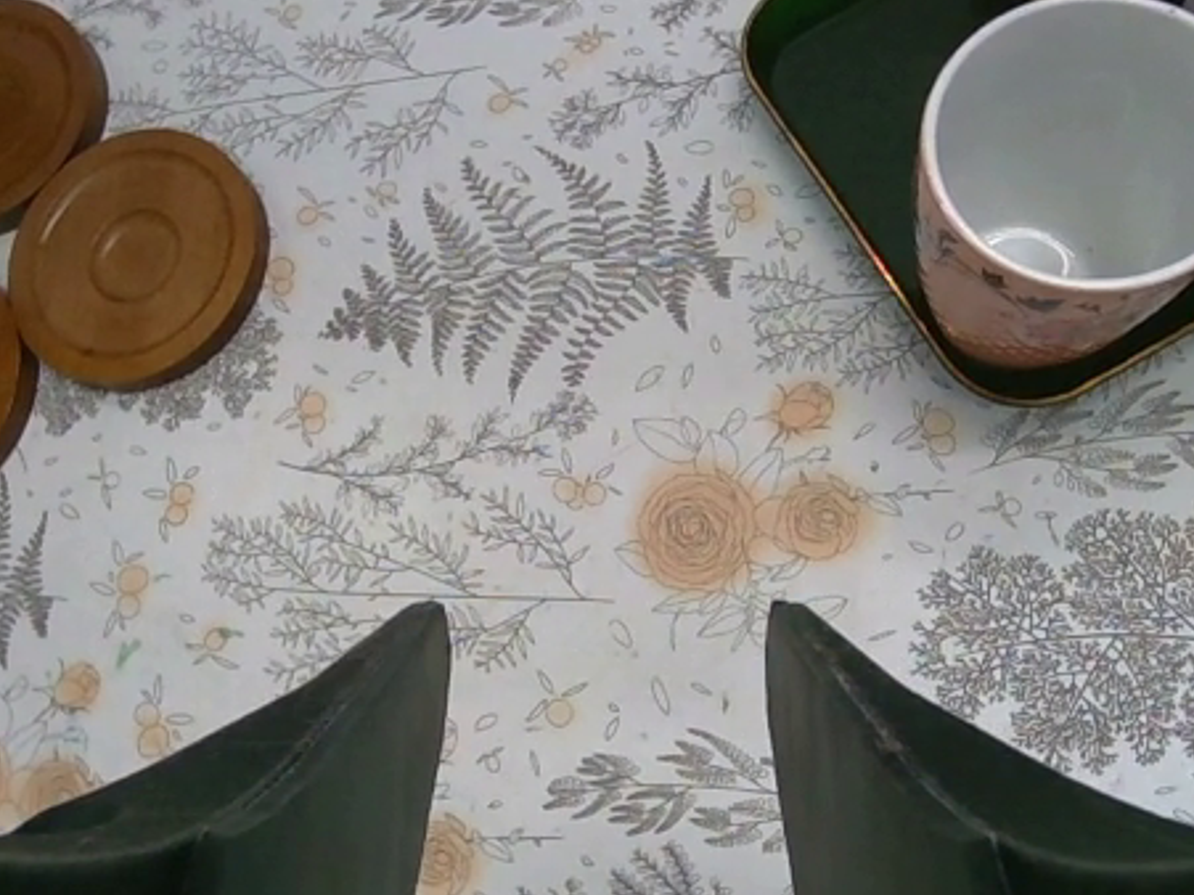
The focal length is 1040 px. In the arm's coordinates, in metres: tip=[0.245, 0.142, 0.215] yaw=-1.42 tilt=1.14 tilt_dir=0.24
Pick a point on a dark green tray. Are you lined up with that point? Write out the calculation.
Dark green tray: at (845, 43)
Where the gripper would land if lowered vertically: (732, 705)
Error right in the image: about 0.048 m
Error up in the image: about 0.238 m
Image right, in the arm's axes = (cos(yaw), sin(yaw)) = (cos(-1.42), sin(-1.42)) = (0.150, -0.989)
Image up, in the arm's axes = (-sin(yaw), cos(yaw)) = (0.989, 0.150)
Move = error right * image right + error up * image up = 0.048 * (0.150, -0.989) + 0.238 * (0.989, 0.150) = (0.243, -0.012) m
Goal = tip + move = (0.245, 0.142) + (0.243, -0.012) = (0.488, 0.130) m
Length of the move = sqrt(0.243^2 + (-0.012)^2) = 0.243 m
Lined up (within 0.02 m)? 0.243 >= 0.02, so no
